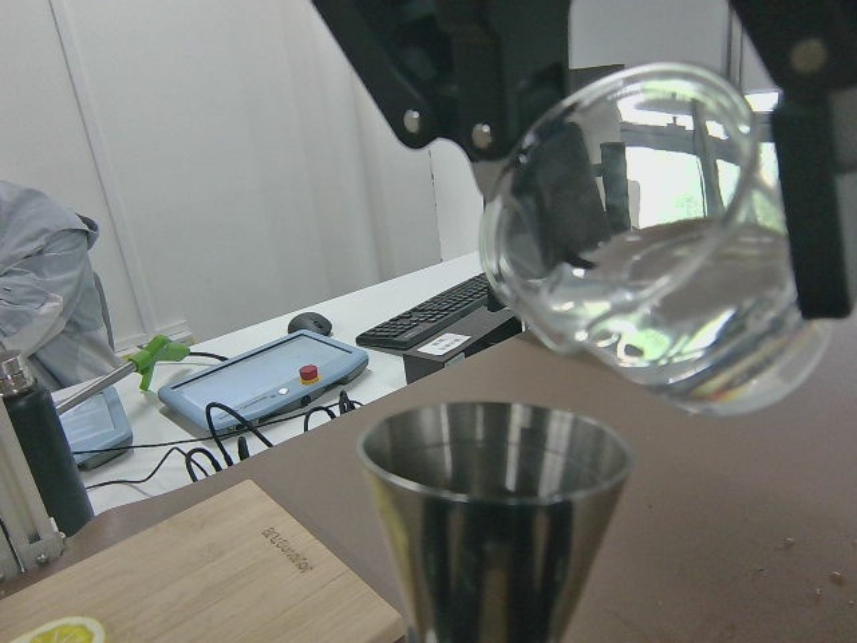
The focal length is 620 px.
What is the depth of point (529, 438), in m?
0.130
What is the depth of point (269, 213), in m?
2.692
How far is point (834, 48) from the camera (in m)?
0.090
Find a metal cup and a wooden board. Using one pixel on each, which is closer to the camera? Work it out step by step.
Metal cup: pixel (480, 523), depth ≈ 9.1 cm
Wooden board: pixel (230, 569), depth ≈ 47.5 cm
Compare the depths: 9.1 < 47.5
Closer to the camera: metal cup
